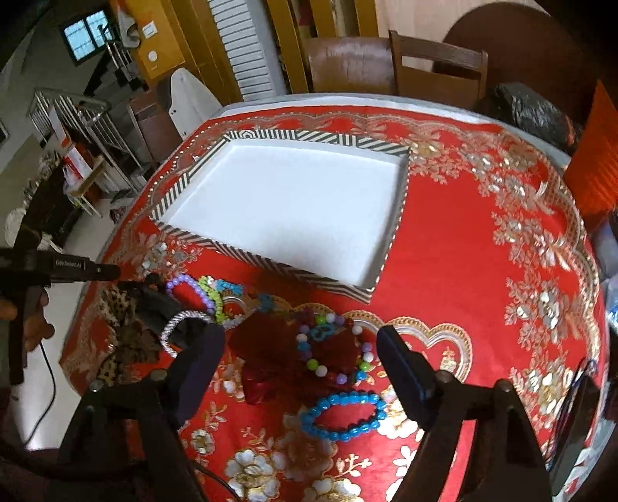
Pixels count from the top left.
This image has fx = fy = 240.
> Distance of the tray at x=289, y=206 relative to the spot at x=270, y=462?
29.2 cm
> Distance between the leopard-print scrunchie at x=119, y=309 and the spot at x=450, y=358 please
38.6 cm
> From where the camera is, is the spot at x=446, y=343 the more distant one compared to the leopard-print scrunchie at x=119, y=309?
no
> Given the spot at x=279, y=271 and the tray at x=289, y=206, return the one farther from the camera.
the tray at x=289, y=206
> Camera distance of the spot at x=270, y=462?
15.8 cm
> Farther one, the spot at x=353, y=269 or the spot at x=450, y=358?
the spot at x=353, y=269
